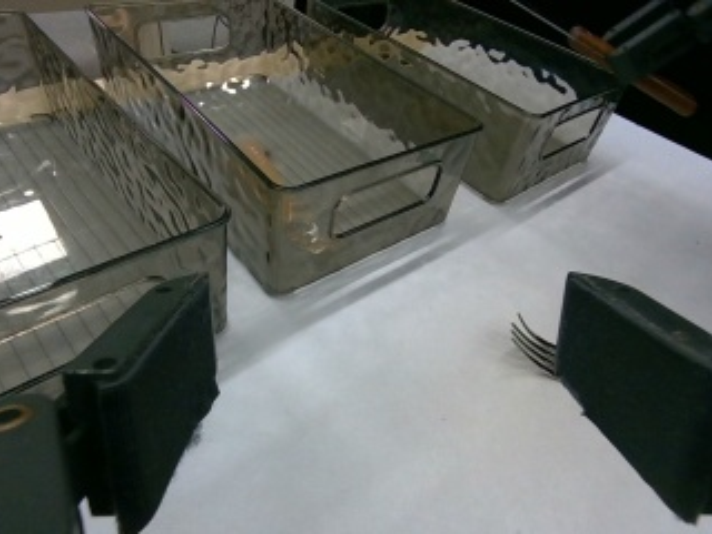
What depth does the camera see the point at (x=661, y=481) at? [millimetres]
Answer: I'd estimate 73 mm.
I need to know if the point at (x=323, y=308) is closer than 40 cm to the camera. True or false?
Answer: True.
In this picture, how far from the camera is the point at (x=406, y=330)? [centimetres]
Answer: Roughly 27.2 cm from the viewpoint.
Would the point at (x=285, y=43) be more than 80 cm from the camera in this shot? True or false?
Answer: False.
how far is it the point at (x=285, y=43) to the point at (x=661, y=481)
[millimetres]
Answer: The distance is about 434 mm.
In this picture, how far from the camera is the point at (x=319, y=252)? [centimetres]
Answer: Depth: 27.0 cm.
